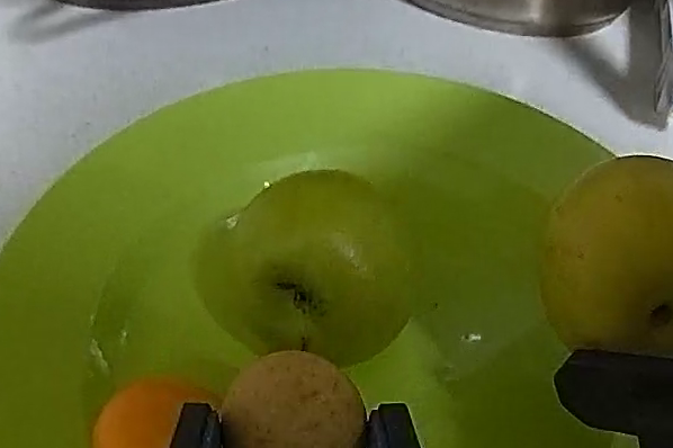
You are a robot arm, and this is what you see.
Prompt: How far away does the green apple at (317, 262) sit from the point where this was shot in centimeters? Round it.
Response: ~16 centimetres

